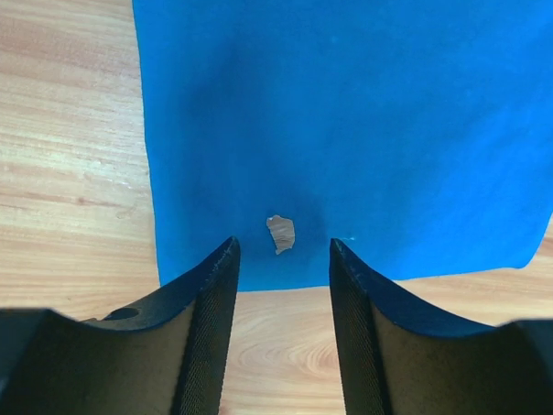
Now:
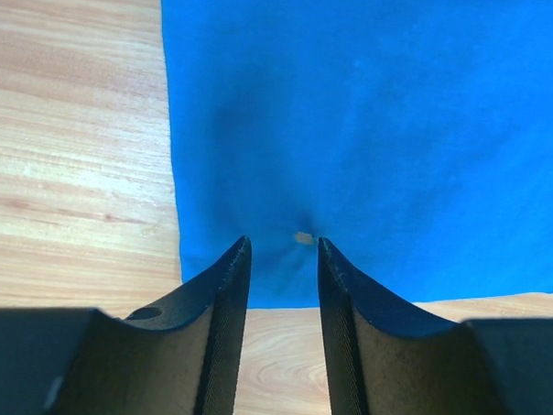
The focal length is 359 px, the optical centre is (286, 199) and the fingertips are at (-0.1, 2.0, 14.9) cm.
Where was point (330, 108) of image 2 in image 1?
[309, 89]
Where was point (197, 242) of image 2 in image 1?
[174, 229]
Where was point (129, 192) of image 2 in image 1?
[102, 174]
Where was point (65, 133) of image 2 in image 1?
[32, 112]
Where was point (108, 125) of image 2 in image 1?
[78, 103]
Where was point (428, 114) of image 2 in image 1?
[406, 94]
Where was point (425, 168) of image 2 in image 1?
[404, 148]
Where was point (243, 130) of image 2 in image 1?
[220, 111]
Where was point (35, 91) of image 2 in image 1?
out of view
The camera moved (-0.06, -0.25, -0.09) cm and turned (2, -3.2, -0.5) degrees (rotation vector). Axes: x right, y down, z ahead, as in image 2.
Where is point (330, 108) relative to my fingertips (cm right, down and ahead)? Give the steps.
Same point in image 1: (309, 89)
Lens distortion: small
Without the rotation = (309, 89) rotated by (-2, 3.2, 0.5) degrees = (330, 102)
Shift in y = 102 - 108 = -6 px, too small to triangulate
Depth ≈ 13.5 cm
Right of the camera = (x - centre x) · depth / focal length = (330 - 286) · 13.5 / 359 = 1.7 cm
Down from the camera = (y - centre y) · depth / focal length = (108 - 199) · 13.5 / 359 = -3.4 cm
Offset = (right, down, depth) - fingertips = (1.7, -3.4, 13.5) - (-0.1, 2.0, 14.9) = (1.8, -5.4, -1.4) cm
Would closing now pinch that exact spot? no
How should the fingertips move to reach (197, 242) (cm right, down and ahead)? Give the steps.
Same point in image 1: (174, 229)
Lens distortion: small
Without the rotation = (174, 229) rotated by (-2, 3.2, 0.5) degrees = (195, 240)
Shift in x = 195 - 197 = -2 px, too small to triangulate
Depth ≈ 15.5 cm
Right of the camera = (x - centre x) · depth / focal length = (197 - 286) · 15.5 / 359 = -3.8 cm
Down from the camera = (y - centre y) · depth / focal length = (242 - 199) · 15.5 / 359 = 1.9 cm
Offset = (right, down, depth) - fingertips = (-3.8, 1.9, 15.5) - (-0.1, 2.0, 14.9) = (-3.7, -0.1, 0.6) cm
Would closing now pinch that exact spot? maybe
